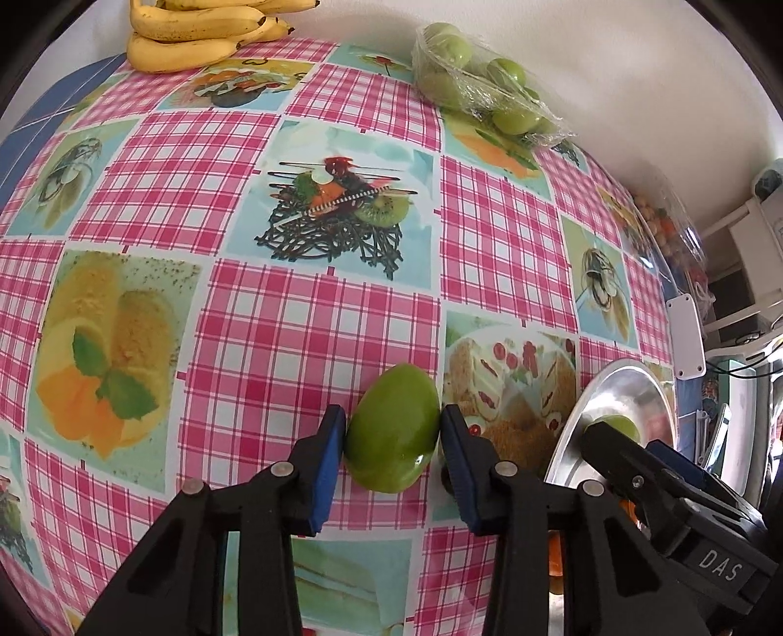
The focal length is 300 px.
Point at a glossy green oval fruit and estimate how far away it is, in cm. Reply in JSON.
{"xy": [394, 431], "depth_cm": 10.7}
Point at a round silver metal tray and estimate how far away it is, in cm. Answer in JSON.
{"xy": [632, 387], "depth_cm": 18.8}
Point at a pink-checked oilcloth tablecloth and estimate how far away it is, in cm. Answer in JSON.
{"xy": [313, 323], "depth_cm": 14.2}
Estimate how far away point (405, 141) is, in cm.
19.4
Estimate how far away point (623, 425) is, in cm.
15.7
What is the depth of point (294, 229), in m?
0.150
